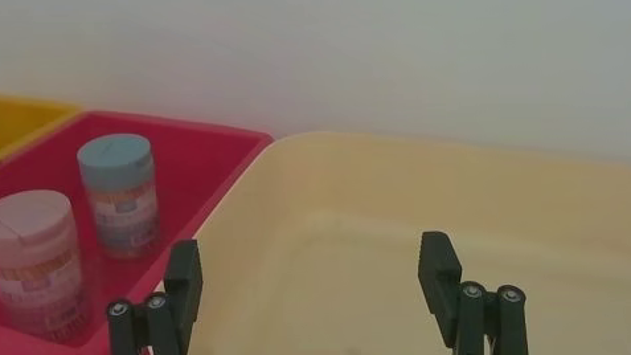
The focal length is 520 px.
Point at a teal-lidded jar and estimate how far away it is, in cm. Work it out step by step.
Pixel: (115, 163)
Opposite edges: (111, 136), (132, 257)
Span in the image = sqrt((132 - 111)^2 + (257 - 136)^2) = 123 px
Actual span ≈ 8.8 cm
Distance from the camera = focal length * actual span / span in the image = 520 * 8.8 / 123 = 37.2 cm
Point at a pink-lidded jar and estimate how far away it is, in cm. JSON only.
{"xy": [27, 229], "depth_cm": 27.6}
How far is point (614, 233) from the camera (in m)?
0.360
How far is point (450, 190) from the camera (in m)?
0.388
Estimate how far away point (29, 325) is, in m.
0.295
